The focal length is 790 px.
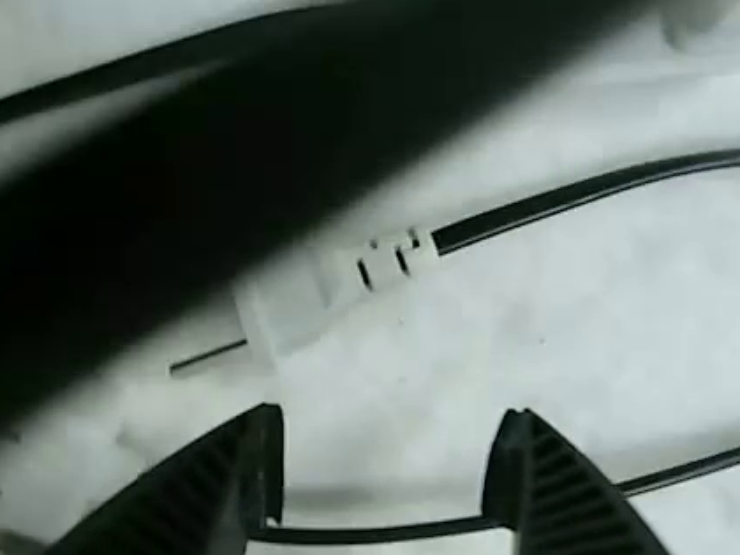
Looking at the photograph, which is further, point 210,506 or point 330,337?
point 330,337

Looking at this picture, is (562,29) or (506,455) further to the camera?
(562,29)

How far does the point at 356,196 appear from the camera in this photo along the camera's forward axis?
0.16 m

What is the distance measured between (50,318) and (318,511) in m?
0.07

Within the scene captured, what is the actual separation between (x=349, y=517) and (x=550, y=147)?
0.286 ft

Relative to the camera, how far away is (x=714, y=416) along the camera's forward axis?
0.535 feet

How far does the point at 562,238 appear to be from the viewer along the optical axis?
0.16 metres

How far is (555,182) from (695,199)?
2.6 centimetres

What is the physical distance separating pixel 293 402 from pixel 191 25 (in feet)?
0.25

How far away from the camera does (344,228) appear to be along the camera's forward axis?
15.8 cm

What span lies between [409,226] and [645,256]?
0.05 metres

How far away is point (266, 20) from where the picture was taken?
15.1cm

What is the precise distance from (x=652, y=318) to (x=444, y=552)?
0.217 ft

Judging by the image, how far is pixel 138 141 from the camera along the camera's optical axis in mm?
156

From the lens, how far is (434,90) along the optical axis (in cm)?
15.3

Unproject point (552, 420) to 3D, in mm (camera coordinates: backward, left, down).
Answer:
(-164, -38, 30)

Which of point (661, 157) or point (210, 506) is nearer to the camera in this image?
point (210, 506)

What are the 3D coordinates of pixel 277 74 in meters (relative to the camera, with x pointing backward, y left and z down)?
(-0.153, 0.018, -0.038)

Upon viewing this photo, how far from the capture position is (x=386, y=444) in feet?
0.55

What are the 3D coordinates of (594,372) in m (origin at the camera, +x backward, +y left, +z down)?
(-0.162, -0.045, 0.019)

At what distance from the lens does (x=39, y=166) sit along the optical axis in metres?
0.16
